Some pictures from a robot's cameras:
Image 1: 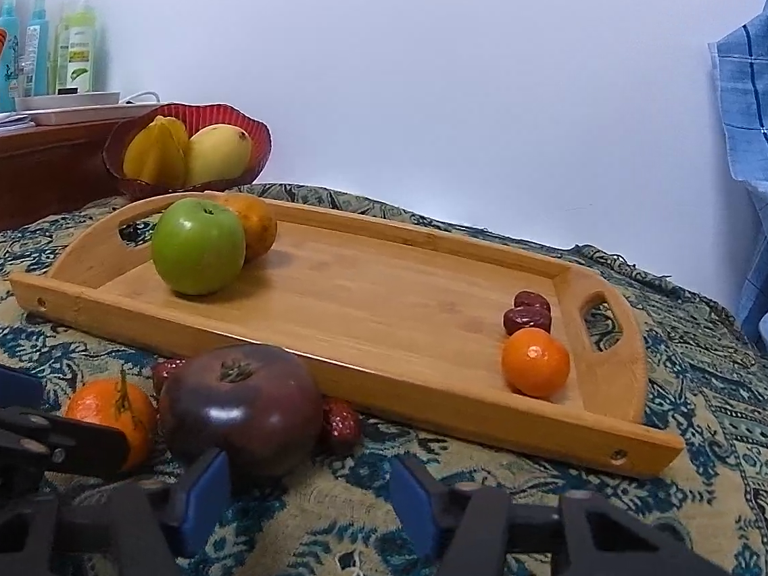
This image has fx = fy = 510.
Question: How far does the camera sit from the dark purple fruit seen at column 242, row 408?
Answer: 0.182 m

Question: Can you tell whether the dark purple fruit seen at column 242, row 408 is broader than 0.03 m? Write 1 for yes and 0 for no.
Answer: 1

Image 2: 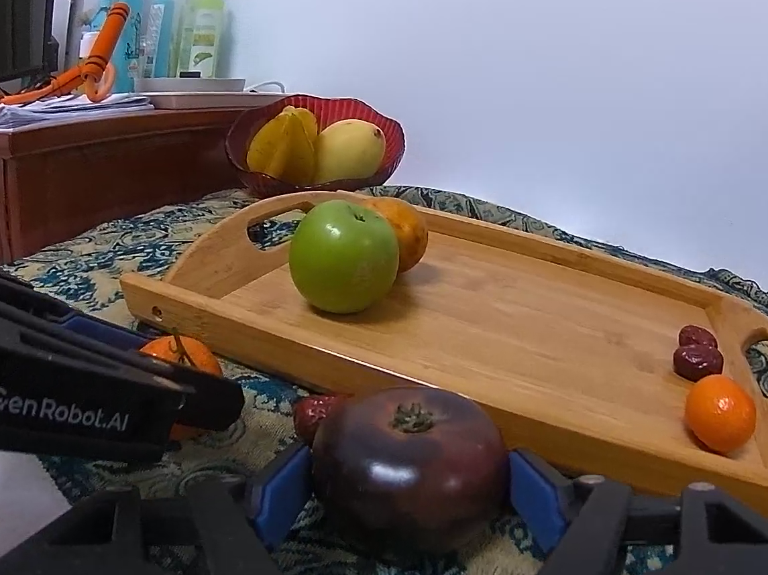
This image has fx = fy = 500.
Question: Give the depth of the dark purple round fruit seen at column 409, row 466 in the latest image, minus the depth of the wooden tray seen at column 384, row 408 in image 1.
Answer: -0.102 m

